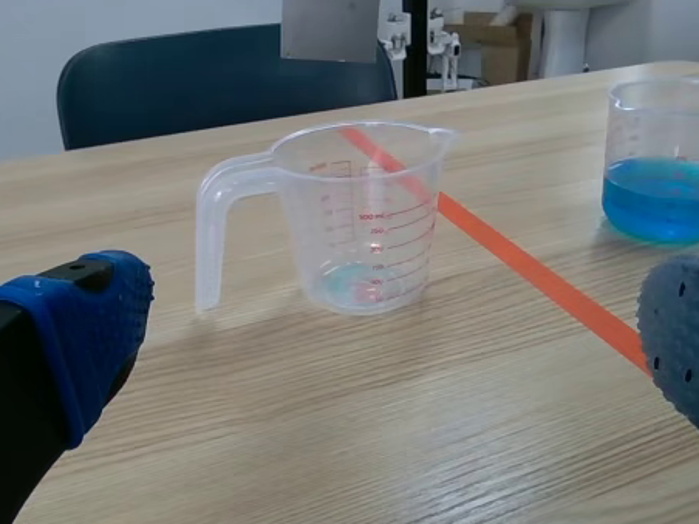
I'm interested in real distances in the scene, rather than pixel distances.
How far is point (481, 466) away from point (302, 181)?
0.150 m

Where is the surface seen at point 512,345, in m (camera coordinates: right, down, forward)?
(0.083, 0.043, 0.310)

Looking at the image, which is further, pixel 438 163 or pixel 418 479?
pixel 438 163

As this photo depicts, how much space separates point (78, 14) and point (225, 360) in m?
1.293

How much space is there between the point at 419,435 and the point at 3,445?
20.3 centimetres

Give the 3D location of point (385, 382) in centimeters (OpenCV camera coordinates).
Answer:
(1.7, 5.8, 28.9)

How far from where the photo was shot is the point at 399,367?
29.8 cm

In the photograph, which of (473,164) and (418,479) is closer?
(418,479)

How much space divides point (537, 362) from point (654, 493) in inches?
3.33

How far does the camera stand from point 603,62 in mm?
2288

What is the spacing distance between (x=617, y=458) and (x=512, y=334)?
90mm

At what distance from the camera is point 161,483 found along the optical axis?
238mm

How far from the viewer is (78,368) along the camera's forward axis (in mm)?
91

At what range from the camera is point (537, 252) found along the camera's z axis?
396 millimetres

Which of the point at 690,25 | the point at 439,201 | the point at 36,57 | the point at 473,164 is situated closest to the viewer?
the point at 439,201

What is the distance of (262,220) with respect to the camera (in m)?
0.460

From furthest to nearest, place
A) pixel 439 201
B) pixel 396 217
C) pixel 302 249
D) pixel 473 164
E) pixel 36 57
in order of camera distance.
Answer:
pixel 36 57, pixel 473 164, pixel 439 201, pixel 302 249, pixel 396 217

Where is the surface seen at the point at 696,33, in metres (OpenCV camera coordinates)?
(1.280, -0.844, 2.286)

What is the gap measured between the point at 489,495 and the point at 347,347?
0.112 metres

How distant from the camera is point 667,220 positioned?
0.388 meters

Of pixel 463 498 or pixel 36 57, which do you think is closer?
pixel 463 498

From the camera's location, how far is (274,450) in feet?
0.828

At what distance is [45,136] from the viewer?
4.545 feet
